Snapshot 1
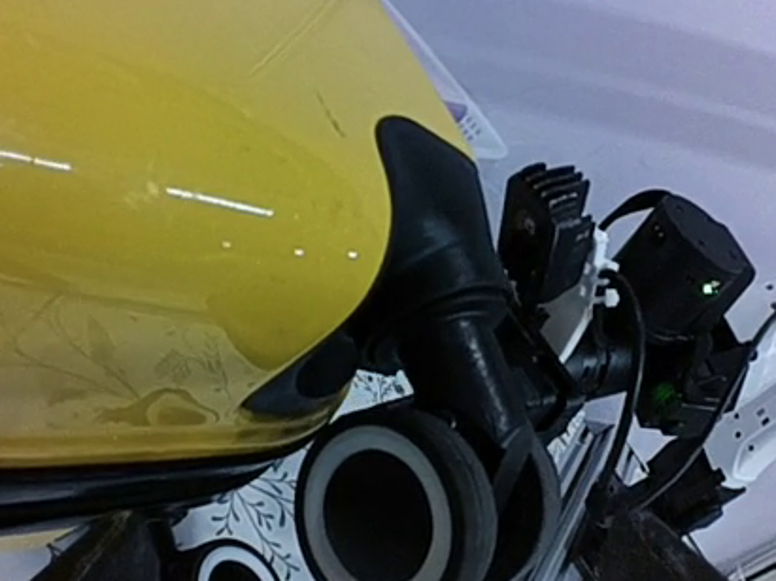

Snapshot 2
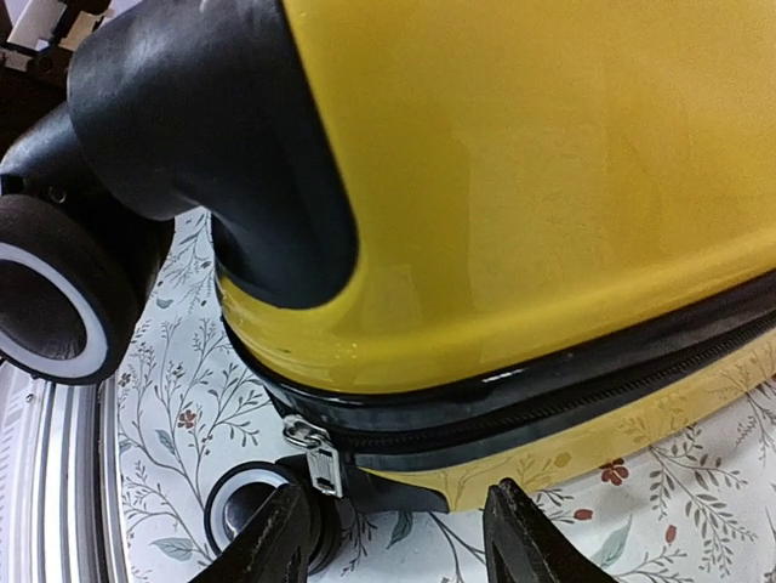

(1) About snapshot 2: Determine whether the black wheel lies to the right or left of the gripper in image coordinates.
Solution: left
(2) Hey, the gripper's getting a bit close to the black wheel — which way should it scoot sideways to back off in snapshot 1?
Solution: left
